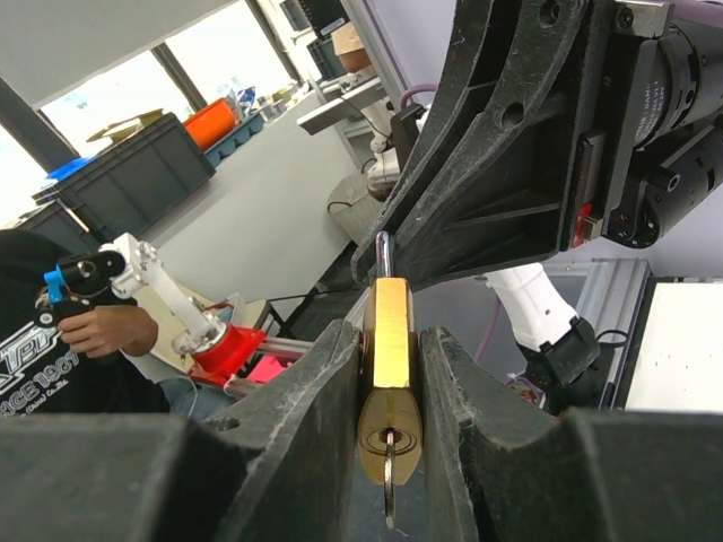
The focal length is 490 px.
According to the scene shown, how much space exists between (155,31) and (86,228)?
3.722ft

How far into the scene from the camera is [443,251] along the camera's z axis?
0.189 metres

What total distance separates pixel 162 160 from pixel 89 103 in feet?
1.631

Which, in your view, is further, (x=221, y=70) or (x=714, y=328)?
(x=221, y=70)

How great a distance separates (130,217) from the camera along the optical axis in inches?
87.29

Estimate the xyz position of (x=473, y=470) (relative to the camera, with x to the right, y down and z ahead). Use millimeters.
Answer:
(14, 25, 60)

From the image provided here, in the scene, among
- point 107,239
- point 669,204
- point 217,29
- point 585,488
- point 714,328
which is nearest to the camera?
point 585,488

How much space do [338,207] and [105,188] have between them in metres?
1.263

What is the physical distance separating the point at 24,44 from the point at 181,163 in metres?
0.780

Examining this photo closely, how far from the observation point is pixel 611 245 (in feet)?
2.568

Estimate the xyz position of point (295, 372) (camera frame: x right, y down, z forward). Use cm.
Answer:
(-1.3, 2.0, 9.9)

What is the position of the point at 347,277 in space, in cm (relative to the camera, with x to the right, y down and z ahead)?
(-7.7, 3.8, 296.1)

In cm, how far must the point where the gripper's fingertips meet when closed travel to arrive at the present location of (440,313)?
81.2

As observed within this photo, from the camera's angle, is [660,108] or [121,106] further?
[121,106]

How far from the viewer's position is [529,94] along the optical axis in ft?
0.506

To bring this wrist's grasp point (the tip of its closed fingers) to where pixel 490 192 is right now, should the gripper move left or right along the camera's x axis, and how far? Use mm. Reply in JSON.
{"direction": "right", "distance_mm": 40}

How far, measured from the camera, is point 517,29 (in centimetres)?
15.6

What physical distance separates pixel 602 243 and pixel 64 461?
87.0 cm

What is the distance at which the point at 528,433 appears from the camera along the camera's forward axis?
0.070m

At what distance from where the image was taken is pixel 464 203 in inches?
7.08

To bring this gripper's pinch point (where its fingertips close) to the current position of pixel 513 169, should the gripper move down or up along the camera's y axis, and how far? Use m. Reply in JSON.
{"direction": "up", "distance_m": 0.056}

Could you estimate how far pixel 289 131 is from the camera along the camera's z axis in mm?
2887

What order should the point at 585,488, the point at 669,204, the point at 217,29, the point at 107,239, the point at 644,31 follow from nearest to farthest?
the point at 585,488 → the point at 644,31 → the point at 669,204 → the point at 107,239 → the point at 217,29

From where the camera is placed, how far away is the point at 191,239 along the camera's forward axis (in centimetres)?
247.3

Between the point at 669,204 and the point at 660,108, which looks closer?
the point at 660,108

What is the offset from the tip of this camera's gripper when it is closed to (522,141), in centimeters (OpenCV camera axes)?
(5.0, -6.5, 2.7)

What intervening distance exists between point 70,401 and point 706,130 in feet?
3.375
